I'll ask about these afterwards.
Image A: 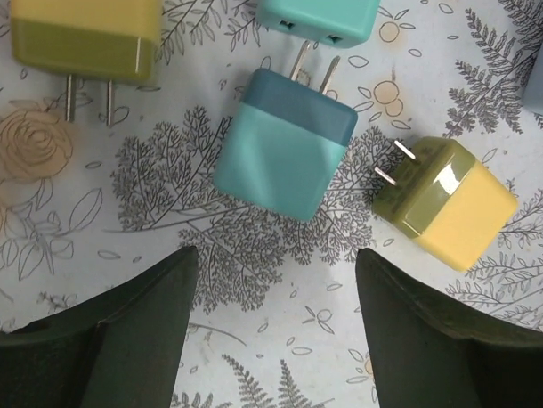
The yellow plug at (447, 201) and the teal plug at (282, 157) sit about 68 millimeters from each other.
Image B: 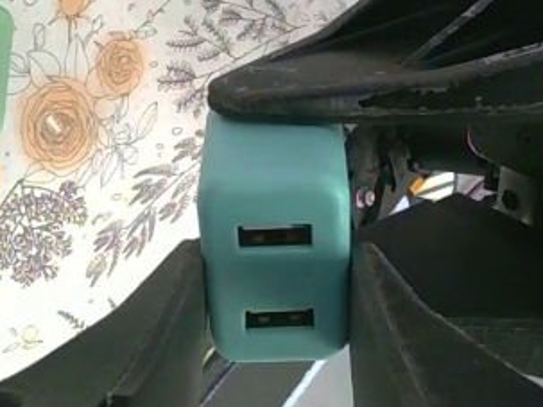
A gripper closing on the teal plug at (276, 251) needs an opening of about 25 millimeters.
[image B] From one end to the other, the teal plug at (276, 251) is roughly 42 millimeters.
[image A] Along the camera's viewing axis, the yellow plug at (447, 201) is 149 millimeters out.
